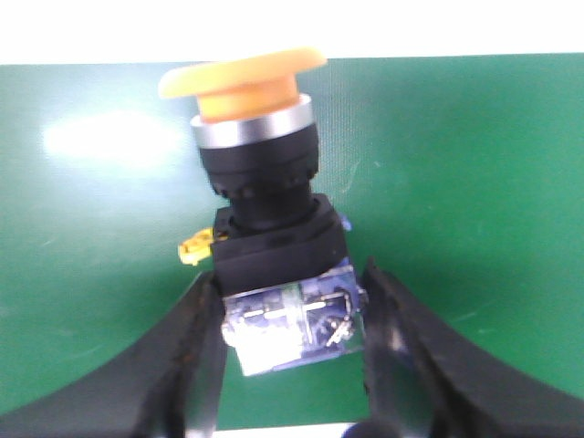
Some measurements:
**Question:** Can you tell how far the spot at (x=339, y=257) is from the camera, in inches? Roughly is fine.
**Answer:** around 4 in

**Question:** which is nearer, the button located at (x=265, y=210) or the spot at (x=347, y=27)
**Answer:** the button located at (x=265, y=210)

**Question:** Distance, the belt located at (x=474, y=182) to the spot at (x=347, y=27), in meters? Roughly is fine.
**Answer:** around 0.08 m

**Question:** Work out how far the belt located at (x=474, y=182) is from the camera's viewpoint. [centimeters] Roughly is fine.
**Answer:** around 17 cm

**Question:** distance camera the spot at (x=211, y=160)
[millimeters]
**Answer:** around 107 mm

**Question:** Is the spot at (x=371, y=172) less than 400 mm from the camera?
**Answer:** yes

